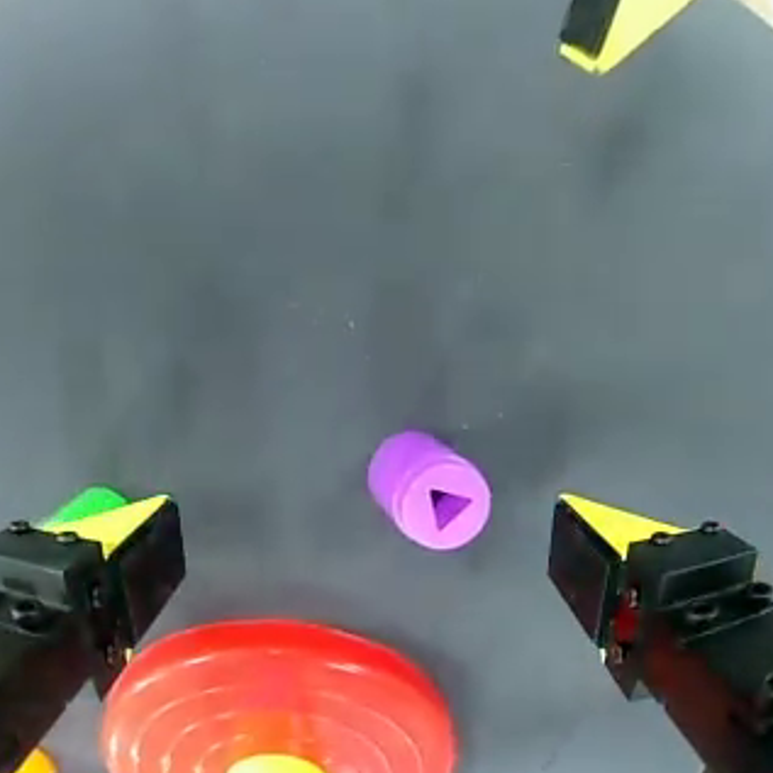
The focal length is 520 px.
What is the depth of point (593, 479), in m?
0.21
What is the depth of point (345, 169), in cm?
20.7
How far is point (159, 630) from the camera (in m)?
0.18
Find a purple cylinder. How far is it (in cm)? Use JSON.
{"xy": [430, 491], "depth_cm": 16.3}
